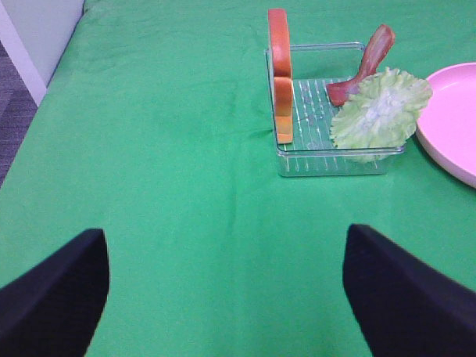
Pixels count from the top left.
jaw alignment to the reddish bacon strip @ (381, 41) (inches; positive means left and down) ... (-8, -1)
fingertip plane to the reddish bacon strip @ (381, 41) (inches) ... 15
